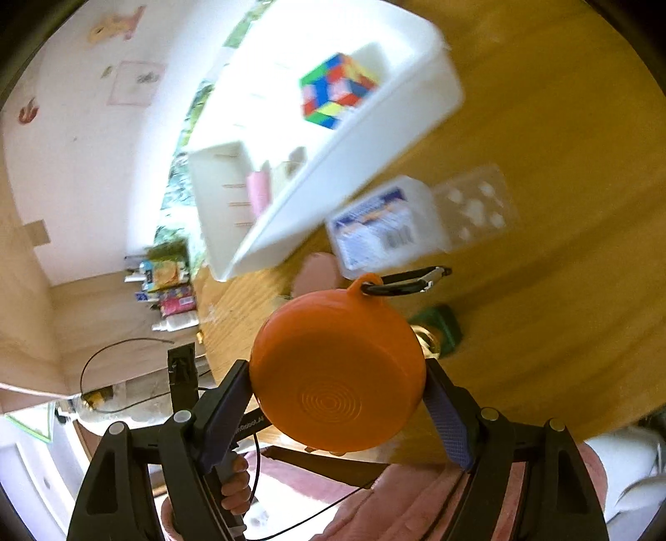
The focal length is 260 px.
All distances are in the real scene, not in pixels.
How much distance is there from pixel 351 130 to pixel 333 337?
0.12 m

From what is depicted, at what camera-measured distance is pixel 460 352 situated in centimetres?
15.3

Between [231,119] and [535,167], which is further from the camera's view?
[231,119]

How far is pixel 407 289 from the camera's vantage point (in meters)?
0.09

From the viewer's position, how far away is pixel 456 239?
0.14 metres

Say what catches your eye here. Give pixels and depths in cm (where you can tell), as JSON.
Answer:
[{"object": "round orange case", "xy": [336, 374], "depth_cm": 8.9}, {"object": "white bin", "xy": [375, 137], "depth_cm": 13.5}, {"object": "colourful puzzle cube", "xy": [334, 91]}, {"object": "wooden table", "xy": [561, 250]}, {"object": "black carabiner", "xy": [409, 283]}]

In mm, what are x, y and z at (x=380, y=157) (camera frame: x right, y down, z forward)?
(30, -94, 157)

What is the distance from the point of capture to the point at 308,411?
0.10 m

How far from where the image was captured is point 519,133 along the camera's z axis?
0.324 feet

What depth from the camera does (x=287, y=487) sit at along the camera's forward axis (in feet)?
3.01

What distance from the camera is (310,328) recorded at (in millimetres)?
87

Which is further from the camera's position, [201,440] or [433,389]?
[433,389]

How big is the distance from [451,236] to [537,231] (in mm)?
56

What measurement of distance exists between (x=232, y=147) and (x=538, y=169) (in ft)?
1.23

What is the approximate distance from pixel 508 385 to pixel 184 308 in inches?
26.80

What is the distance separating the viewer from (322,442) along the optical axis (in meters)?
0.10

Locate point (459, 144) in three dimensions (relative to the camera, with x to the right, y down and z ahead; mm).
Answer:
(76, -94, 127)

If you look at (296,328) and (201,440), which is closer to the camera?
(201,440)
